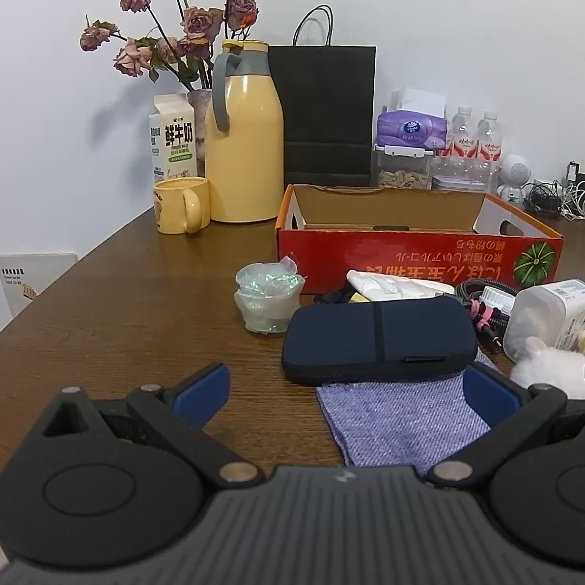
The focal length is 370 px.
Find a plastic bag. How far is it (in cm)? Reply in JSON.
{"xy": [269, 289], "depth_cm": 29.4}
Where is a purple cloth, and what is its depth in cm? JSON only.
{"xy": [380, 424], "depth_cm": 21.8}
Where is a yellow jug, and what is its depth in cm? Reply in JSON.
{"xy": [244, 122], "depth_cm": 53.2}
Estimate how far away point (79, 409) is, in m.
0.070
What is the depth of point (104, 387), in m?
0.231
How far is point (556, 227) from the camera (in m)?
0.697
